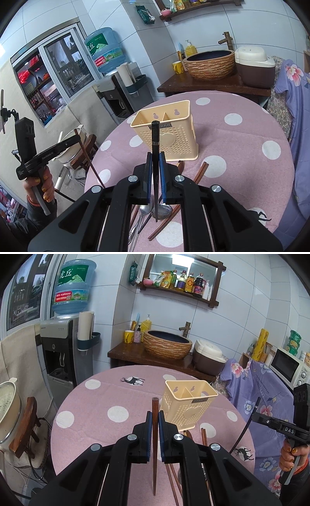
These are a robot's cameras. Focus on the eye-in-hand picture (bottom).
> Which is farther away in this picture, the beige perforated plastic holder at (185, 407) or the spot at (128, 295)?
The spot at (128, 295).
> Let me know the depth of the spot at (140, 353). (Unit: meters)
0.830 m.
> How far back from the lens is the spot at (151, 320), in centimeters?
103.2 cm.
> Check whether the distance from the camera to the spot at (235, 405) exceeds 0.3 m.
Yep.
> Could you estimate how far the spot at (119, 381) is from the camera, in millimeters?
516 mm.
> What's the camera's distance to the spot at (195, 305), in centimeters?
89.9 cm.
